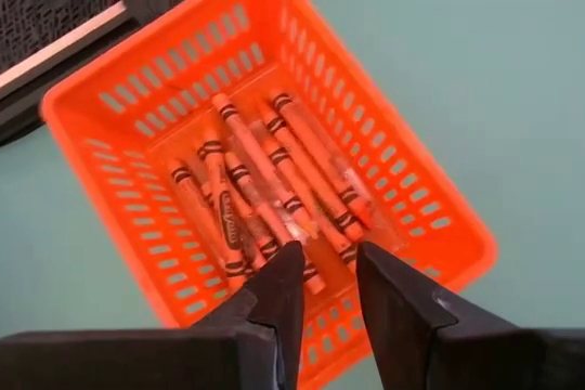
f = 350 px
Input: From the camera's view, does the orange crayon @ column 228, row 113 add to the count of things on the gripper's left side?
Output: yes
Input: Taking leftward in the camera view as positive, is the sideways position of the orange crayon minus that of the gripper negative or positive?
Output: positive
